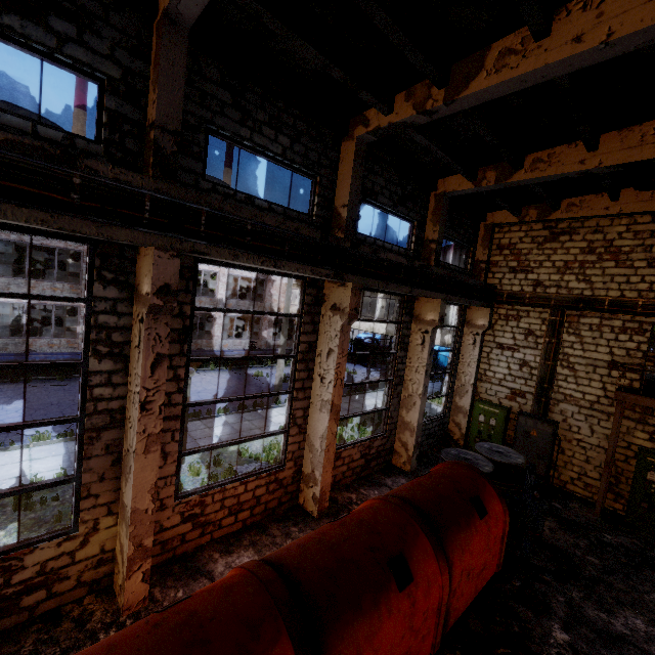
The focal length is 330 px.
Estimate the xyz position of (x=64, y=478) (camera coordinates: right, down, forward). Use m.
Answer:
(-4.50, 2.59, 5.61)

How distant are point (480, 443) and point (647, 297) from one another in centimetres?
737

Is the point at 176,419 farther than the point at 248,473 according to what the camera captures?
No

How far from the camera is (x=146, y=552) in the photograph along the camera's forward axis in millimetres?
5879

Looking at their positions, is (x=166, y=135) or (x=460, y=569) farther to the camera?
(x=460, y=569)

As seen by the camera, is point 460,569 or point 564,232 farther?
point 564,232

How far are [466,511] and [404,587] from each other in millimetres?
2549

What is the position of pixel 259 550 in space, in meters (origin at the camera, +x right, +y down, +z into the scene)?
(-1.57, 5.15, 7.58)

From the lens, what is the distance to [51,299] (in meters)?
5.13

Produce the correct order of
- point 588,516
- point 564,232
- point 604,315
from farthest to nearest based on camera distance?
point 564,232 > point 604,315 > point 588,516

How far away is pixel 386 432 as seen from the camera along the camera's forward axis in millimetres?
11969

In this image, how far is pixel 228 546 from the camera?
7.62m

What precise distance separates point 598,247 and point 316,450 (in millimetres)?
12250

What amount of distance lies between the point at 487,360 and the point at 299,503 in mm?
10106

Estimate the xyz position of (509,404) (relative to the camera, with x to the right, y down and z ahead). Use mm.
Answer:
(7683, 3268, 13852)

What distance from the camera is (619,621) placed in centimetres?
696

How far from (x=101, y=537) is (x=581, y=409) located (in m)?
14.8

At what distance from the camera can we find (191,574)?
677cm

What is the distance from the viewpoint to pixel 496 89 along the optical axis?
19.4ft

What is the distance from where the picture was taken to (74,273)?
2858 cm

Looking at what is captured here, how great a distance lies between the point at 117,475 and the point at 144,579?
192 cm

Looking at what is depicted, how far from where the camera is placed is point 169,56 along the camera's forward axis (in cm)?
526

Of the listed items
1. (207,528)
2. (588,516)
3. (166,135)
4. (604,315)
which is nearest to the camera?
(166,135)
